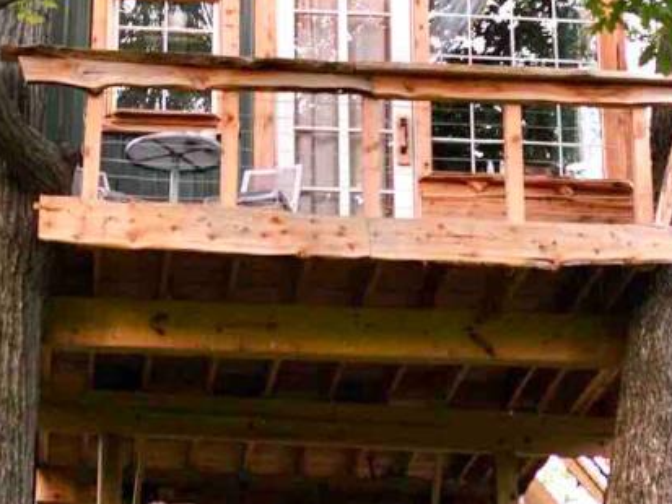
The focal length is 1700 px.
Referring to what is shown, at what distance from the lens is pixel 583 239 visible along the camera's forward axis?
8.80m

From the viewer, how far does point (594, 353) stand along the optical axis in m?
9.68

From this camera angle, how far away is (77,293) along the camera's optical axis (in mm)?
9625

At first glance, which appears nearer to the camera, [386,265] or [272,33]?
[386,265]

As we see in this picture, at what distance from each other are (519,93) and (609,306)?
1.48 m

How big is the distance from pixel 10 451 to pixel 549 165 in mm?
4604

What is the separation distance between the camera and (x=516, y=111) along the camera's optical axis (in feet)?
29.5

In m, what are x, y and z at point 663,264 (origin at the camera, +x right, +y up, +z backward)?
(1.70, -0.06, -8.95)

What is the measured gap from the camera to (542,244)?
8.73 metres

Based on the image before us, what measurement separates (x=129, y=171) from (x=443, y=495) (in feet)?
12.6

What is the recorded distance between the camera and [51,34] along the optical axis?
448 inches

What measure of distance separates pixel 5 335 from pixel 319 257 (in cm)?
162

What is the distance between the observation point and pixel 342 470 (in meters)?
13.0

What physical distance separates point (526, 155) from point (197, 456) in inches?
137

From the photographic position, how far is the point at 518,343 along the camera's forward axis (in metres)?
9.61

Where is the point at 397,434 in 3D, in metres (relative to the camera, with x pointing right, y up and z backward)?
(0.39, -1.17, -10.94)

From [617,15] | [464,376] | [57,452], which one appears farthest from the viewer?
[57,452]

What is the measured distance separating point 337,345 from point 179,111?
2.68 metres

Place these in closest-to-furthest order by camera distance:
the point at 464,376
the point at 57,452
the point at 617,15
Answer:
the point at 617,15, the point at 464,376, the point at 57,452

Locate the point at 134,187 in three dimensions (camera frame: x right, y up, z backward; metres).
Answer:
(-1.33, 0.42, -11.17)

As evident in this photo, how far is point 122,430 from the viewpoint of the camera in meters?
10.8

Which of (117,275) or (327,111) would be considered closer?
(117,275)

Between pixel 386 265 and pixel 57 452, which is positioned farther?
pixel 57 452
